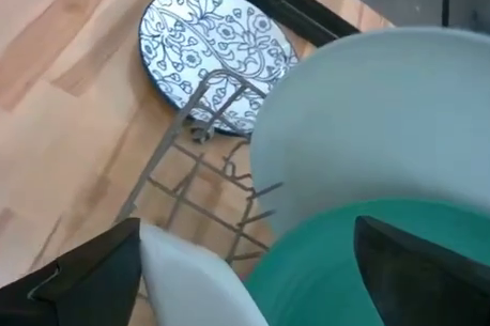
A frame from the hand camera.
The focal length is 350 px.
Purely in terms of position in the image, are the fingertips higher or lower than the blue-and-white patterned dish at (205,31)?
lower
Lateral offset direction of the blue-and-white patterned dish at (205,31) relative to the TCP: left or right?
left
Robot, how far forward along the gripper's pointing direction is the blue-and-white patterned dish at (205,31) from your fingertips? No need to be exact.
approx. 15 inches
